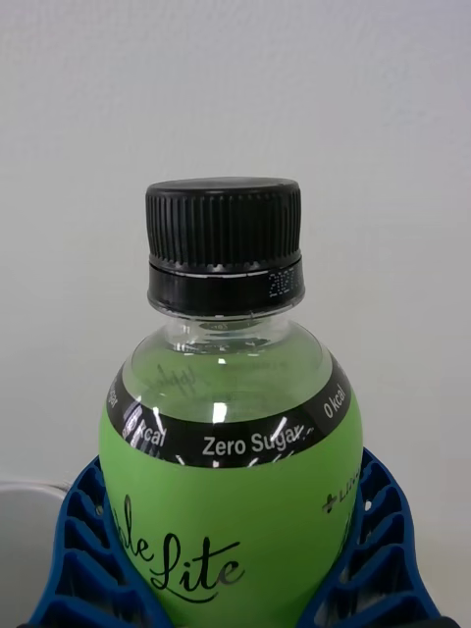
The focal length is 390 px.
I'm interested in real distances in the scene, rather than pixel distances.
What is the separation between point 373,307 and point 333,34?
11.9 centimetres

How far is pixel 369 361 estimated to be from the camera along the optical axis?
0.671ft

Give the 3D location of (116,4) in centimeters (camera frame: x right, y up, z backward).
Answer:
(-4.8, 12.9, -15.8)

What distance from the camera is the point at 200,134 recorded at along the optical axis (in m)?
0.173

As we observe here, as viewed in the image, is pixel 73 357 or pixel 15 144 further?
pixel 73 357

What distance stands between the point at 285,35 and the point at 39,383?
0.239 m

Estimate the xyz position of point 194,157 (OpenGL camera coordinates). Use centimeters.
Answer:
(-1.7, 7.4, -17.8)

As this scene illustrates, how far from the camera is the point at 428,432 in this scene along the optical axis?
21.6 cm

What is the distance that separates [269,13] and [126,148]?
3.25 inches

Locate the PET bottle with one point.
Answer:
(231, 492)

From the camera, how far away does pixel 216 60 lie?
160 mm

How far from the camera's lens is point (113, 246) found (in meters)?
0.203

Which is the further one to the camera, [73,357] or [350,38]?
[73,357]

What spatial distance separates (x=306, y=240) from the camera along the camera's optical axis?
185mm

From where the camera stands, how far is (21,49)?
0.171m

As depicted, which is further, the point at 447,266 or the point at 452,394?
the point at 452,394

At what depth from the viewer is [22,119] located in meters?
0.183
